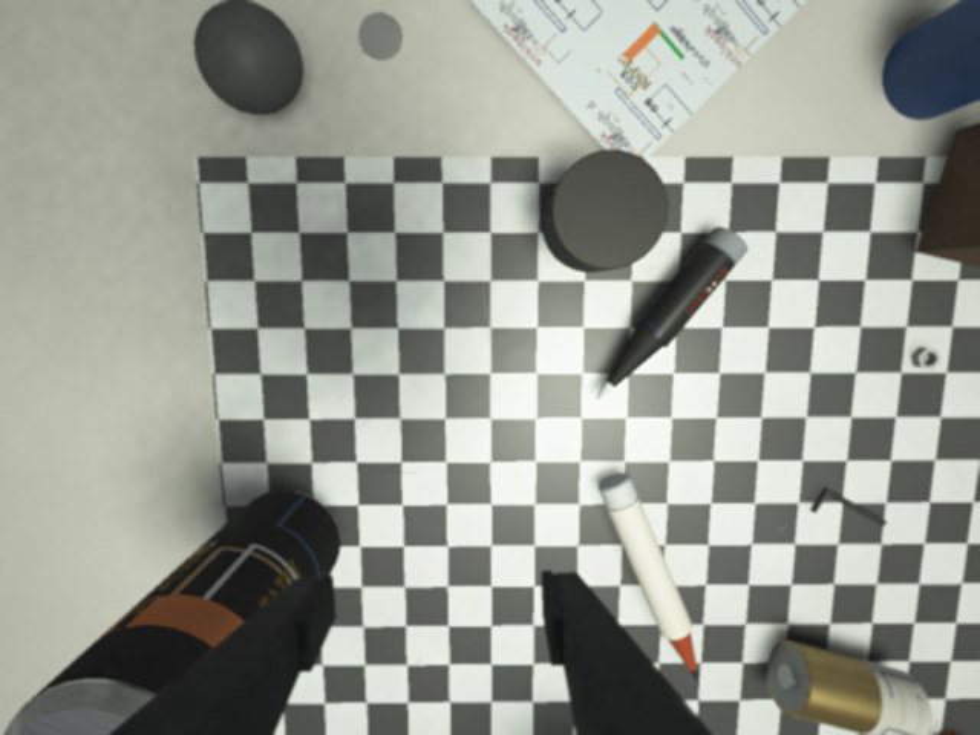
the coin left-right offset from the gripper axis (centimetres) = 3.6 to the left
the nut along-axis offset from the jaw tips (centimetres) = 15.1
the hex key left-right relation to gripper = right
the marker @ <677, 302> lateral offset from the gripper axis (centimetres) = 9.4 to the right
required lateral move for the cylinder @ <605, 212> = right
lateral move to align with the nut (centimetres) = 22.2 to the right
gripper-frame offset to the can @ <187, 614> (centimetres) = 8.1 to the left; 4.0 down; 5.3 forward
